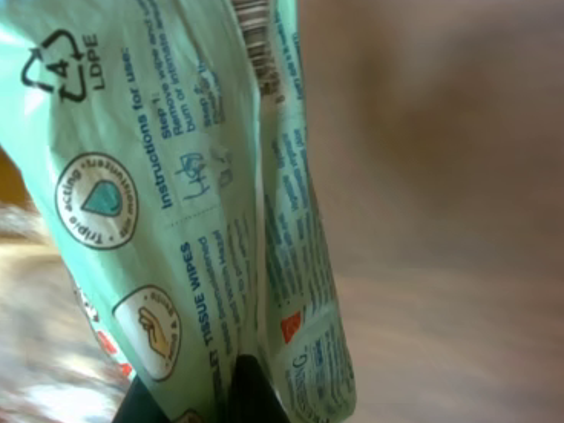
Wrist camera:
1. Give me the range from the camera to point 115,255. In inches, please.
2.5 in
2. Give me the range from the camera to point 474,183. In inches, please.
8.7 in
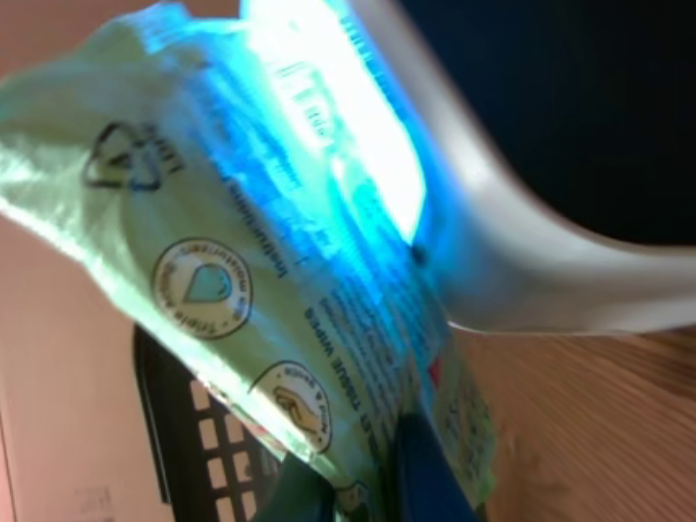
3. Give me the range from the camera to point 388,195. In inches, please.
3.9 in
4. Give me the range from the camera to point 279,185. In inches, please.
3.3 in
